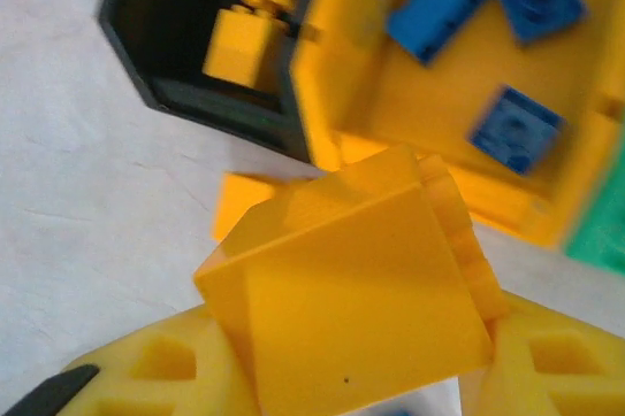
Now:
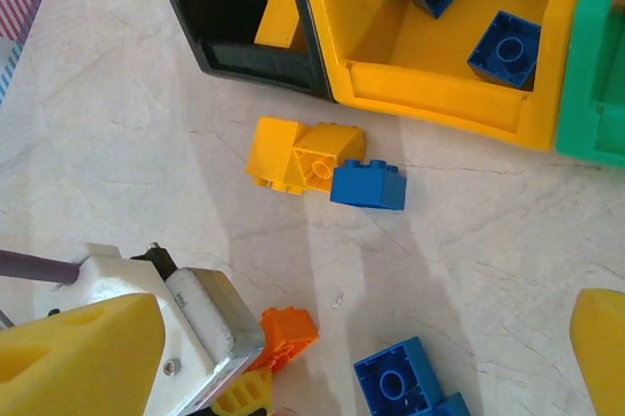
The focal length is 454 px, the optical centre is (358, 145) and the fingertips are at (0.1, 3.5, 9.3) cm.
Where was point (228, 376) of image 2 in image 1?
out of view
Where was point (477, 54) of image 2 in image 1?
[480, 134]
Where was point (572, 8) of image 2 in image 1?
[615, 150]
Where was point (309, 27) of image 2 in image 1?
[290, 96]
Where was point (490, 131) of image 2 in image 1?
[493, 225]
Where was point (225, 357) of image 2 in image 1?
out of view
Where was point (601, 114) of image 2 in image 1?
[621, 235]
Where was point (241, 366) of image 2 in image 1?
out of view
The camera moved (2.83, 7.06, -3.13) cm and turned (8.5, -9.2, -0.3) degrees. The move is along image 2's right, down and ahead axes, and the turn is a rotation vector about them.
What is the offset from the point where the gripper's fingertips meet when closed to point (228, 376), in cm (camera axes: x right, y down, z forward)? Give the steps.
In image 1: out of view, so can't triangulate
Estimated depth ≈ 16.4 cm
Right of the camera ≈ -4.7 cm
Down from the camera ≈ 8.5 cm
Offset = (right, down, depth) − fingertips = (-4.7, 8.5, 16.4) − (0.1, 3.5, 9.3) = (-4.8, 5.0, 7.1) cm
Is that point where the fingertips would close? no
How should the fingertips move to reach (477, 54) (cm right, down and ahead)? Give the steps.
In image 1: (480, 134)
Lens distortion: small
Corrected for the turn = (480, 134) rotated by (-8.5, 9.2, 0.3) degrees = (564, 204)
Parallax in y = 204 − 54 = 150 px
Pixels from centre = 204 − 145 = 59 px
Depth = (focal length × move down − pixels from centre × move ahead) / parallax = (454 × 7.06 − 59 × (-3.13)) / 150 = (3205.24 − (-184.67)) / 150 = 3389.91 / 150 = 22.6 cm
Right of the camera = (x − centre x) × depth / focal length = (477 − 358) × 22.6 / 454 = 5.9 cm
Down from the camera = (y − centre y) × depth / focal length = (54 − 145) × 22.6 / 454 = -4.5 cm
Offset = (right, down, depth) − fingertips = (5.9, -4.5, 22.6) − (0.1, 3.5, 9.3) = (5.8, -8.0, 13.3) cm
Is that point where the fingertips would close? no
